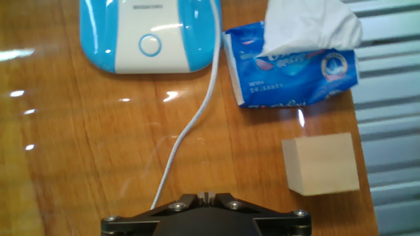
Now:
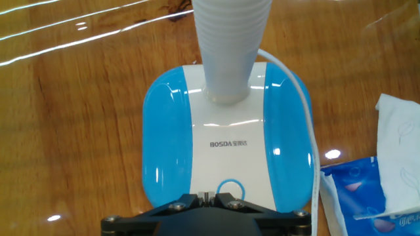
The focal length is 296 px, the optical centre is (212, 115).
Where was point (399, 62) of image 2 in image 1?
out of view
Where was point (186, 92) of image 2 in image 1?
out of view
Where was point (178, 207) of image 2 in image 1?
on the gripper
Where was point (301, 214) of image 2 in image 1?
on the gripper
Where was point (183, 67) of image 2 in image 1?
out of view
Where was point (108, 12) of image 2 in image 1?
out of view
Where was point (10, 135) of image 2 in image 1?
out of view
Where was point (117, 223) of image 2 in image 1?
on the gripper
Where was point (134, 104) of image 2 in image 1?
out of view
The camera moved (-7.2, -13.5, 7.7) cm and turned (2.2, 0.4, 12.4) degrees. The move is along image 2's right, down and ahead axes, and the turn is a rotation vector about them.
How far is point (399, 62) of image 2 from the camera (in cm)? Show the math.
Same point in image 1: out of view, so can't triangulate
Depth by eye ≈ 32.2 cm
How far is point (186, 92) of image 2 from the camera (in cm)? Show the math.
Same point in image 1: out of view, so can't triangulate
Depth by eye ≈ 28.5 cm
